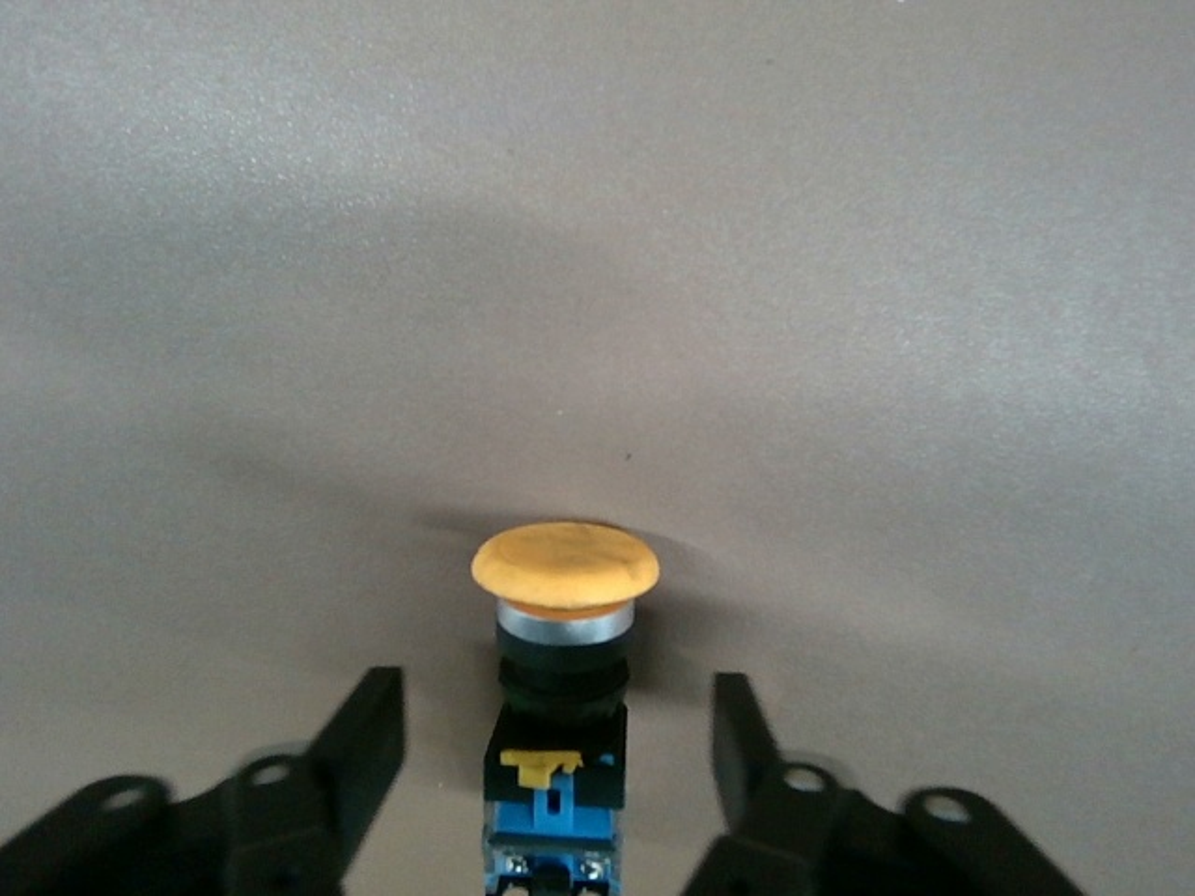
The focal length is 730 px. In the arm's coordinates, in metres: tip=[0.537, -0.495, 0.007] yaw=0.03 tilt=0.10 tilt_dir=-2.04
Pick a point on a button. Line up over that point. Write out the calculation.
Button: at (559, 749)
Going straight down, the gripper lands at: (557, 729)
Gap right in the image ~ 0.003 m
Gap up in the image ~ 0.009 m (as if seen from straight overhead; perspective puts the point's pixel below the landing spot)
Image right, in the arm's axes = (cos(yaw), sin(yaw)) = (cos(0.03), sin(0.03)) = (1.000, 0.030)
Image up, in the arm's axes = (-sin(yaw), cos(yaw)) = (-0.030, 1.000)
Move = gap right * image right + gap up * image up = 0.003 * (1.000, 0.030) + 0.009 * (-0.030, 1.000) = (0.003, 0.009) m
Target = tip + move = (0.537, -0.495) + (0.003, 0.009) = (0.540, -0.486) m
Length of the move = sqrt(0.003**2 + 0.009**2) = 0.009 m
Already lined up (within 0.02 m)? 0.009 < 0.02, so yes
